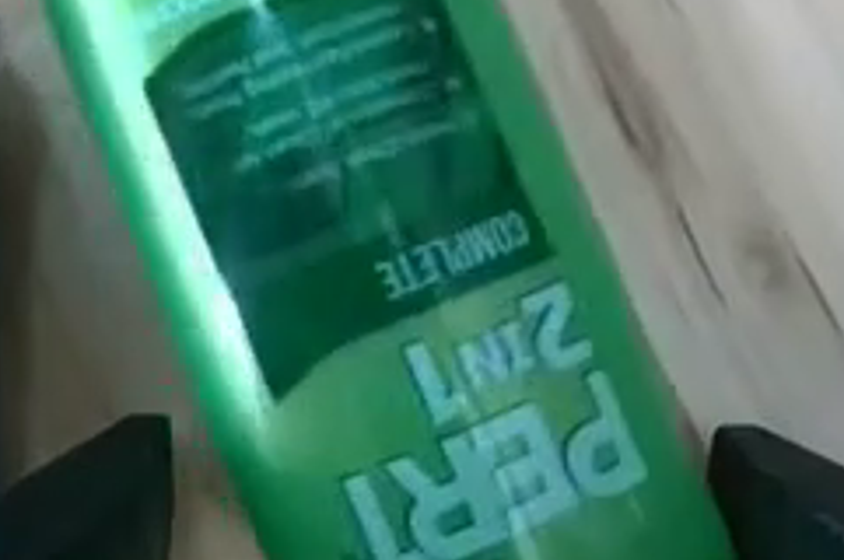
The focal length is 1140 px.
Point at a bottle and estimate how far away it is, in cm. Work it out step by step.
Position in the image: (492, 537)
Edge pixels: (229, 462), (622, 296)
Apparent span = √((622 - 229)² + (462 - 296)²) = 427 px
True span ≈ 3.5 cm
Depth = focal length · true span / apparent span = 1140 · 3.5 / 427 = 9.3 cm
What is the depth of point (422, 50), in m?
0.091
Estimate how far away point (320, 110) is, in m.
0.089
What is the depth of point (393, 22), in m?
0.090
